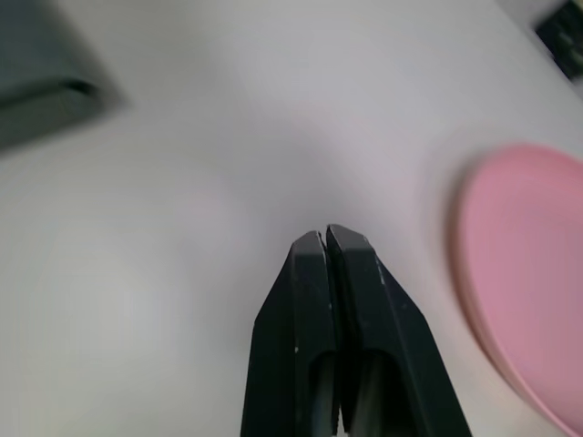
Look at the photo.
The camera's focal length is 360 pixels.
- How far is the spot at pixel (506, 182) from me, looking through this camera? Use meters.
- About 0.258 m from the camera.
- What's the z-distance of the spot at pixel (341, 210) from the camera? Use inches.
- I'd estimate 8.1 in.
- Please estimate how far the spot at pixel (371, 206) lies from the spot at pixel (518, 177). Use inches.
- Just about 5.3 in.
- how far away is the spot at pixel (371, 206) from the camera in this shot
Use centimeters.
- Depth: 21.5 cm.
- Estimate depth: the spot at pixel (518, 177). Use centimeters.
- Looks like 26.5 cm.
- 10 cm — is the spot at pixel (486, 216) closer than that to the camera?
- Nope
